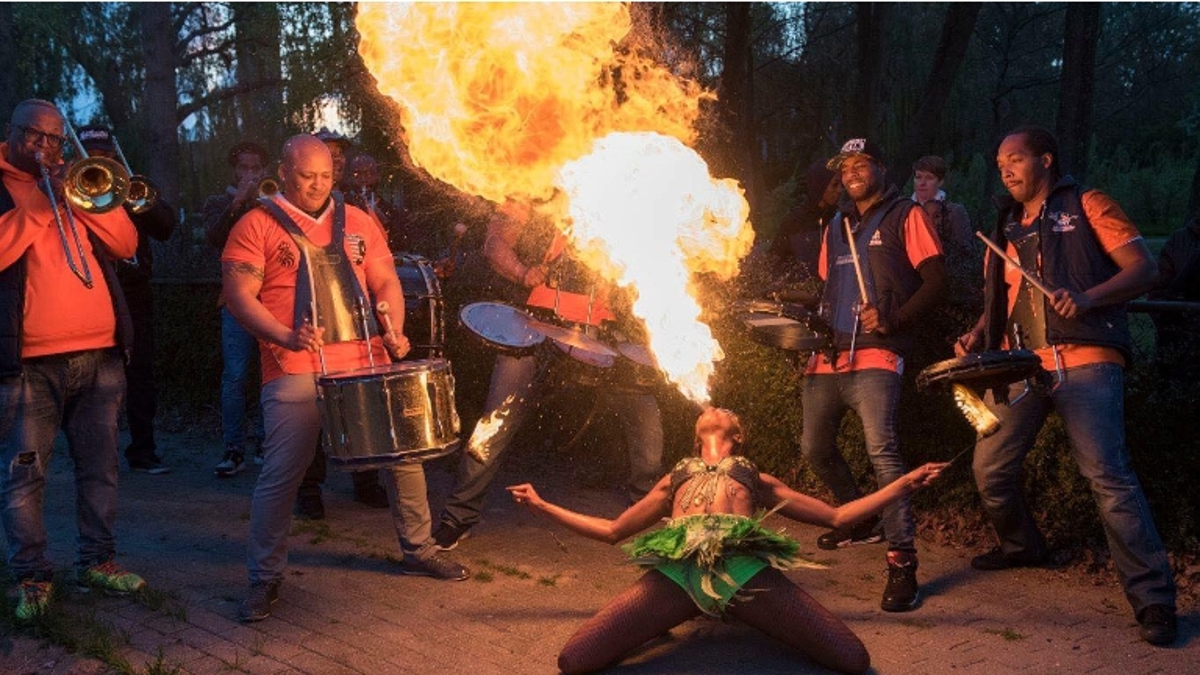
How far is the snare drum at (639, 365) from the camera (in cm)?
668.4
